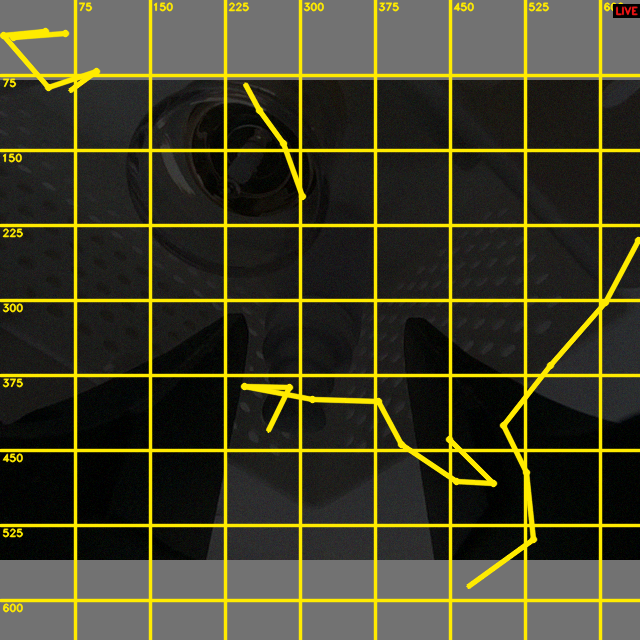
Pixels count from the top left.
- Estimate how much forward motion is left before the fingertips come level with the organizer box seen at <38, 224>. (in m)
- 0.026 m
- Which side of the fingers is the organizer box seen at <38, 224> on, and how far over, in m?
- Left 0.092 m
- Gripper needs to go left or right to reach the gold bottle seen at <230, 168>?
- Left
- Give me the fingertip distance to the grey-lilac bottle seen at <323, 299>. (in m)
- 0.008 m
